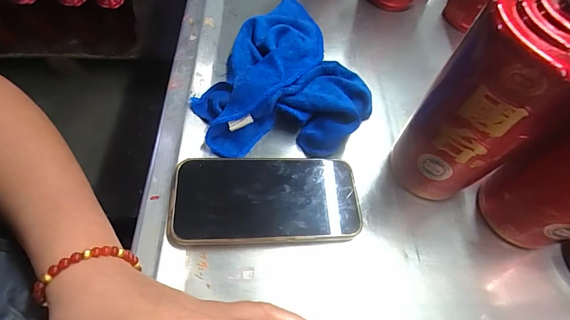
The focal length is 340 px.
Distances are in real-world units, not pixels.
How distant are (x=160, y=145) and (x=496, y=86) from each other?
270 mm

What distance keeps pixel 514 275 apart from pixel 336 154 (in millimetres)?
274

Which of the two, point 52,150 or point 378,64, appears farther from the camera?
point 378,64

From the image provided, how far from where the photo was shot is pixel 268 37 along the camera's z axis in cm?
38.4

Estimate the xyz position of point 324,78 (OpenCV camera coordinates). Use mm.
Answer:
(40, -82, 340)

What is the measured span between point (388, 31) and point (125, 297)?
15.94 inches

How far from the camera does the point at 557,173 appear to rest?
0.796 ft

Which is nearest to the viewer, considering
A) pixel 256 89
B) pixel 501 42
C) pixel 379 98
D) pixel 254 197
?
pixel 501 42

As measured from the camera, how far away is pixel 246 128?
0.327m

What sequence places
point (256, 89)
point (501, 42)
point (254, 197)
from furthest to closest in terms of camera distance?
point (256, 89) > point (254, 197) > point (501, 42)

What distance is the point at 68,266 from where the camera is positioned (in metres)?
0.199

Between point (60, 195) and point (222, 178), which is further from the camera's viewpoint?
point (222, 178)

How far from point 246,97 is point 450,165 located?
0.611ft

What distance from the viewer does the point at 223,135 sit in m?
0.324

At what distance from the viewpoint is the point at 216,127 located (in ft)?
1.046

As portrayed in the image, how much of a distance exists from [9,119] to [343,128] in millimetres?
278

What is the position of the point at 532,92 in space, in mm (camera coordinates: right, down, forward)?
(137, -38, 187)

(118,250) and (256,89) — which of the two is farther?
(256,89)

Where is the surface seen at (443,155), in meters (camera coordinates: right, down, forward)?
(0.123, -0.004, 0.261)

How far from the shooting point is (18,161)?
9.59 inches

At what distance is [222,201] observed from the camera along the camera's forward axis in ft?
0.928

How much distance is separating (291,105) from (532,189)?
21.0 centimetres

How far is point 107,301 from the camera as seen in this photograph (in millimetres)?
181
